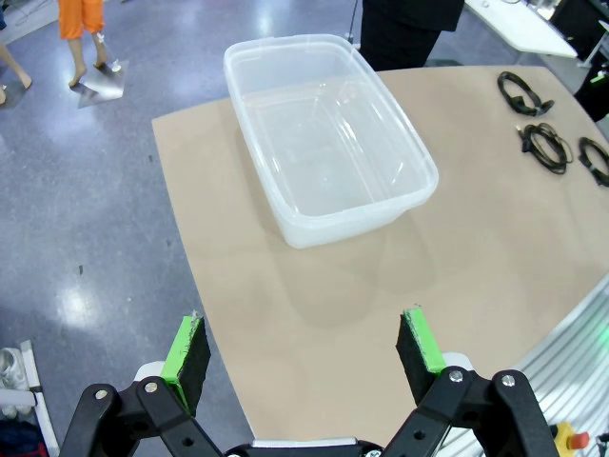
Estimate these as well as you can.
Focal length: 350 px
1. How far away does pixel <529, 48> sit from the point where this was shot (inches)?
36
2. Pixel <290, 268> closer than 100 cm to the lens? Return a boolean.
true
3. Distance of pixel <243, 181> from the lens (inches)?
20
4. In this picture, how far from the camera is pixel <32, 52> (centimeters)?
185
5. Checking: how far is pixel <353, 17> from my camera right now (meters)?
2.22
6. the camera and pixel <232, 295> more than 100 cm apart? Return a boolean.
false
